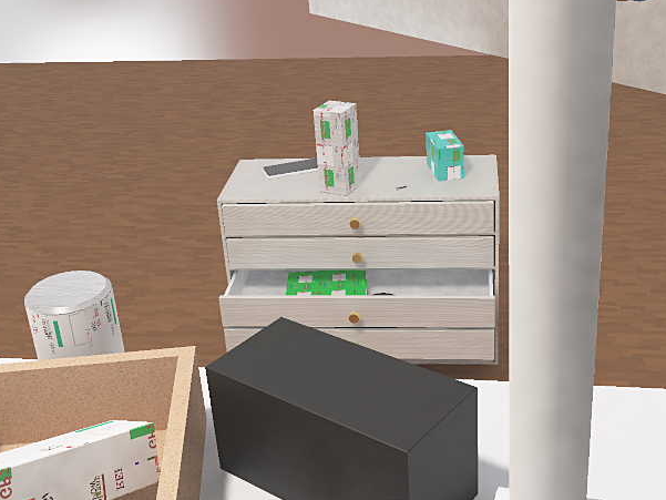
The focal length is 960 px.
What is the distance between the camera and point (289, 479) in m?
0.716

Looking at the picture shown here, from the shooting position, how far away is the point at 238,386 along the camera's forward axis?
2.330 feet

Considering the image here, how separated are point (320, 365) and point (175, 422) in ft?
0.375

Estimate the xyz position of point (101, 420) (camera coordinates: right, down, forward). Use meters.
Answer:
(-0.195, 0.143, 0.811)

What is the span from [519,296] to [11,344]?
248.2 centimetres

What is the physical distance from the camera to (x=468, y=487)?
0.706 m

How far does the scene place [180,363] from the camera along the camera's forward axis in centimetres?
77.8

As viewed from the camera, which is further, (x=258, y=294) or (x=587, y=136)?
(x=258, y=294)

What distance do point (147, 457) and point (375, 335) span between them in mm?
1589

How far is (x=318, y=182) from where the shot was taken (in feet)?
7.796

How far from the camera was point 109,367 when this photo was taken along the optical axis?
78.8cm

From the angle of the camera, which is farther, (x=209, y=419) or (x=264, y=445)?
(x=209, y=419)

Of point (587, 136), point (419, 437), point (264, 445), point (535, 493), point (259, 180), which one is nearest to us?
point (587, 136)

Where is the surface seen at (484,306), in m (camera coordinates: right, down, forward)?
(0.348, 0.130, 2.204)

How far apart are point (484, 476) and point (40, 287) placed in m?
0.408

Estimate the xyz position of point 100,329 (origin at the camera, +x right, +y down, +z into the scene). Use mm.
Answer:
(-199, 68, 823)

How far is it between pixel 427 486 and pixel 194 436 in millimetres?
195

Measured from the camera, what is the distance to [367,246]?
231.2 centimetres

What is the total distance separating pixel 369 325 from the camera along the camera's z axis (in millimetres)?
2265

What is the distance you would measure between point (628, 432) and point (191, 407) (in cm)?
35.1

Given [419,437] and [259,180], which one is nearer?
[419,437]

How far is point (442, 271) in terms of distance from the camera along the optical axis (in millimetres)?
2476

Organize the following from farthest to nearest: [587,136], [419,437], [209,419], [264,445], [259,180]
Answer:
[259,180]
[209,419]
[264,445]
[419,437]
[587,136]
